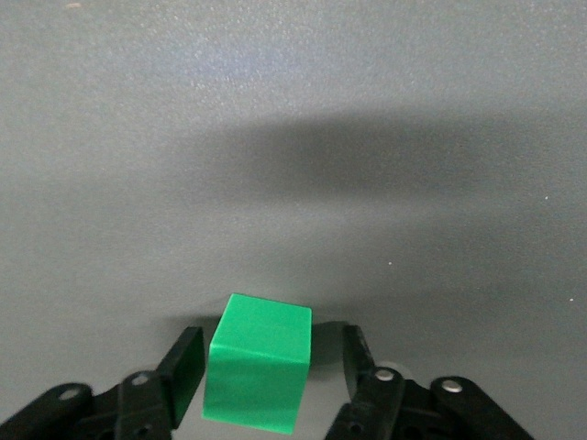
Seen from the camera, the green cube at x=258, y=375 lies at a depth of 12.0 centimeters.
Relative to the camera, pixel x=119, y=348 sits at a depth of 15.9 centimeters.
The camera depth at pixel x=289, y=297 is 14.7 centimeters.
From the viewpoint of this photo, pixel x=324, y=238 is 13.8 centimeters away.
Measured from the camera, the farther of pixel x=142, y=326 and pixel x=537, y=29 is pixel x=142, y=326.
The camera depth at pixel x=293, y=389 is 12.1 centimeters.
The segment joining the green cube at x=258, y=375 and pixel x=293, y=389 has a length of 1.3 centimeters.
Pixel x=393, y=126 lies at roughly 12.4 centimeters from the camera.
